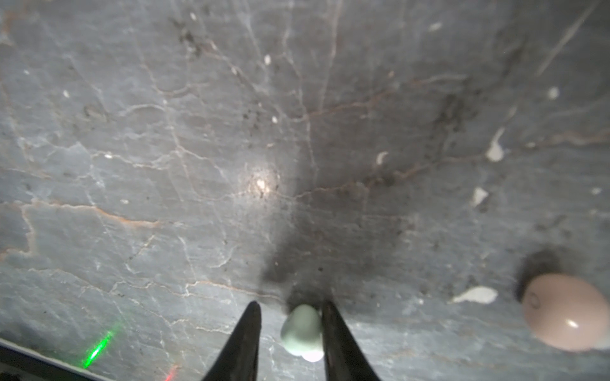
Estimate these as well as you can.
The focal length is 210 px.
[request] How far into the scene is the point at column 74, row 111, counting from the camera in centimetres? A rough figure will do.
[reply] 8 cm.
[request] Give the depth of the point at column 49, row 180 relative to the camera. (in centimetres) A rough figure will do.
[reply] 10 cm.
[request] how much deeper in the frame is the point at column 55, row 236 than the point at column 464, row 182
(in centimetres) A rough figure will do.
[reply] 5 cm.
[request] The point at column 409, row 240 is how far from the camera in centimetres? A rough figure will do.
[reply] 7 cm.
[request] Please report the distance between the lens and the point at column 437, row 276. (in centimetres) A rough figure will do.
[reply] 8 cm.
